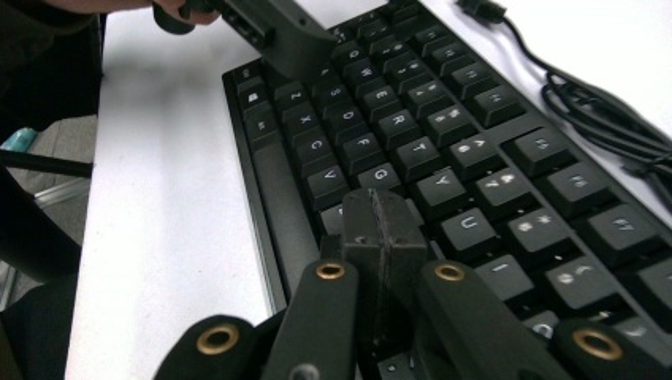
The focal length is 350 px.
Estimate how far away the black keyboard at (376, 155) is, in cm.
14.4
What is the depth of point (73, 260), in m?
0.380
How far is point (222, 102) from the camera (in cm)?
21.9
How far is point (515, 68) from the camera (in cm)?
18.4
